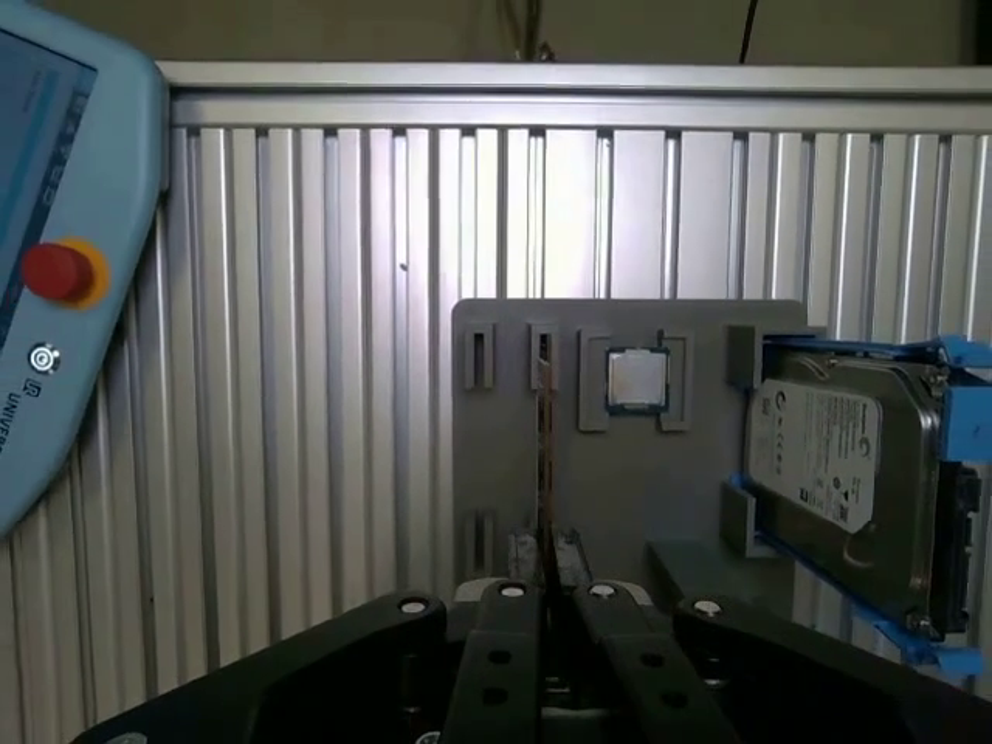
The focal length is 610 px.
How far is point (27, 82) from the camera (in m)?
0.31
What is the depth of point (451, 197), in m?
0.35
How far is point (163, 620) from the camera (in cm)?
37.5
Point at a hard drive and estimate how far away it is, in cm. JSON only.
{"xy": [853, 481], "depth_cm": 25.2}
